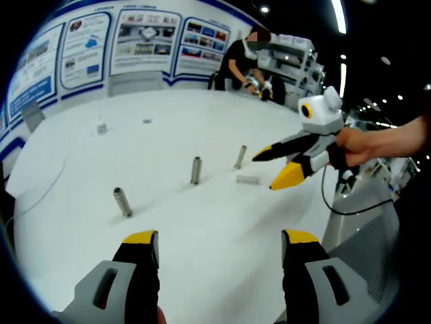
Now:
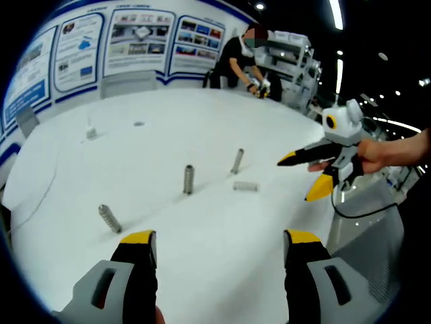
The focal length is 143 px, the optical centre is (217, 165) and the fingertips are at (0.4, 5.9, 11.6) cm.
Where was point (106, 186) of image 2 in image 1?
[116, 175]
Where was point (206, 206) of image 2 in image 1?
[211, 196]
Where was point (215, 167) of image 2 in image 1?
[220, 161]
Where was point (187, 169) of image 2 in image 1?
[195, 160]
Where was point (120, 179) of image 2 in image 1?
[131, 169]
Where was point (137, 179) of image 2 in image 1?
[146, 170]
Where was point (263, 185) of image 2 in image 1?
[264, 179]
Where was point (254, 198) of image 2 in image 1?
[255, 192]
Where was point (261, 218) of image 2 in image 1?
[262, 209]
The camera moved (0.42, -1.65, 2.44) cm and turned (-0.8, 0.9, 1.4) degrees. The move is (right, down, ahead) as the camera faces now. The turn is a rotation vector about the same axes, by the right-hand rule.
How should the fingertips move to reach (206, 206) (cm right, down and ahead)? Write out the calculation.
In image 1: (211, 196)
Lens distortion: too large to triangulate
Estimated depth: about 23.2 cm
Right of the camera: about -1.9 cm
Down from the camera: about 7.0 cm
Offset = (right, down, depth) - fingertips = (-1.9, 7.0, 23.2) - (0.4, 5.9, 11.6) = (-2.3, 1.1, 11.6) cm
Between the fingers? no
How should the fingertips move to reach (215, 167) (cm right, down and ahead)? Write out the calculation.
In image 1: (220, 161)
Lens distortion: small
With the camera's turn undone = (220, 161) rotated by (0.8, -0.9, -1.4) degrees = (218, 159)
Disparity in y = 159 - 167 = -8 px, too small to triangulate
Estimated depth: about 32.0 cm
Right of the camera = (x - centre x) * depth / focal length = (215 - 217) * 32.0 / 143 = -0.4 cm
Down from the camera = (y - centre y) * depth / focal length = (167 - 165) * 32.0 / 143 = 0.4 cm
Offset = (right, down, depth) - fingertips = (-0.4, 0.4, 32.0) - (0.4, 5.9, 11.6) = (-0.8, -5.5, 20.4) cm
Between the fingers? no
